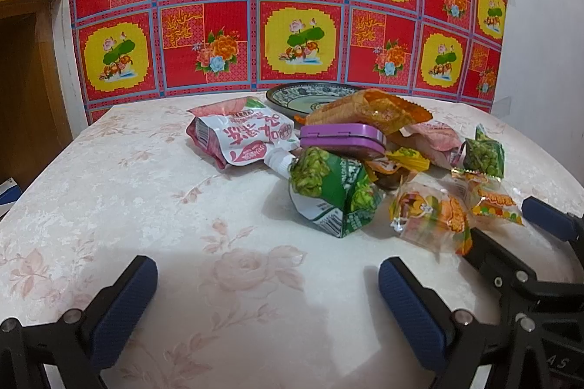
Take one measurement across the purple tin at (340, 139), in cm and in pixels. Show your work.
Physical span ≈ 5.6 cm
Endpoints: (299, 138), (384, 142)
Apparent span = √((384 − 299)² + (142 − 138)²) = 85 px
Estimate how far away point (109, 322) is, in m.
0.067
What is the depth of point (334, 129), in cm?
16.5
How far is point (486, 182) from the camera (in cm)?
13.2
